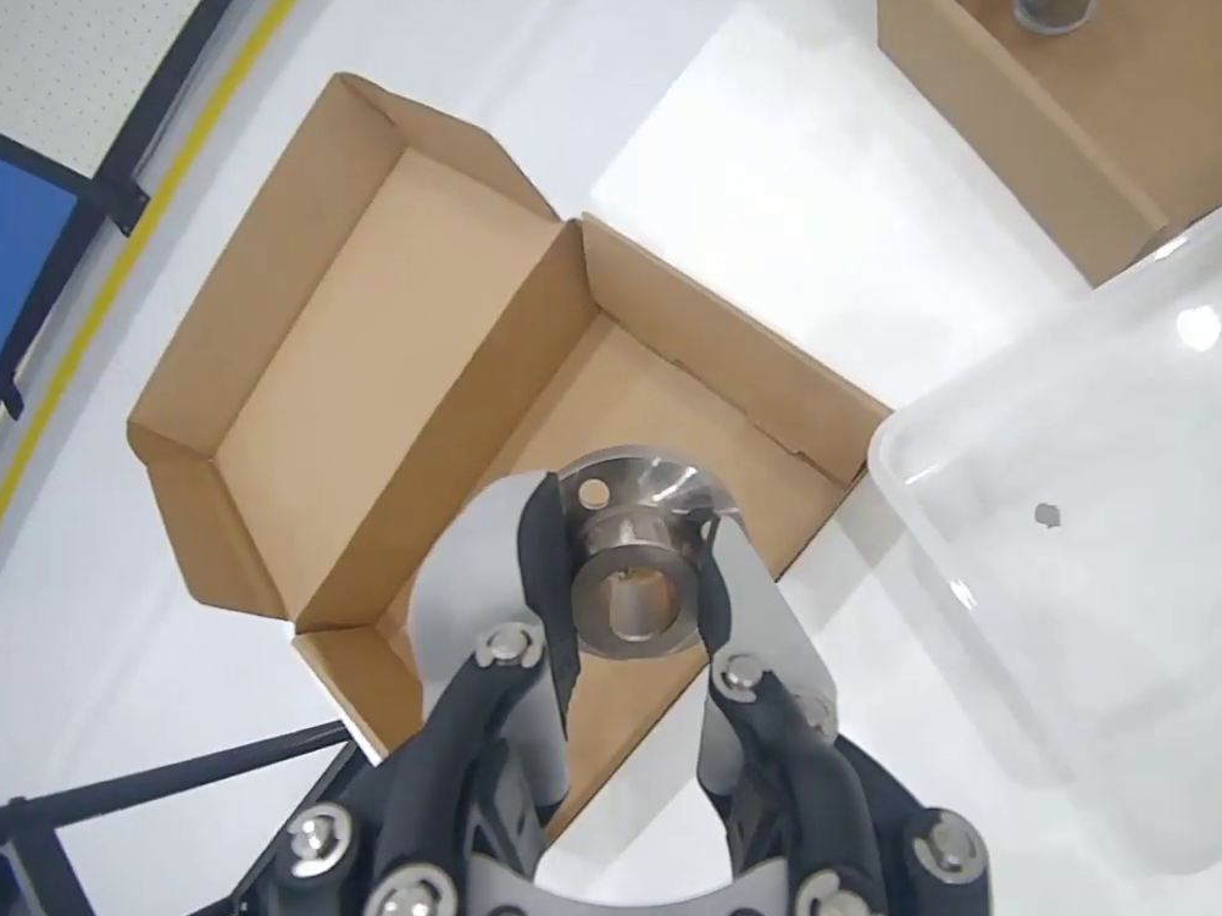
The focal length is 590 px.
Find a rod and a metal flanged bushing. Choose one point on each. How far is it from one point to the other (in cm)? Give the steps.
Rod: pixel (101, 797), depth ≈ 39.9 cm
Metal flanged bushing: pixel (638, 506), depth ≈ 13.6 cm
Offset in the image plane ≈ 41.5 cm
Depth offset = 39.9 − 13.6 = 26.3 cm
Straight-line distance = √(offset in the image plane² + depth offset²) = √(41.5² + 26.3²) = 49.1 cm
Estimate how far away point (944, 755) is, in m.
0.297
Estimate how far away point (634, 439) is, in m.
0.370
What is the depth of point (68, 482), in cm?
135.9
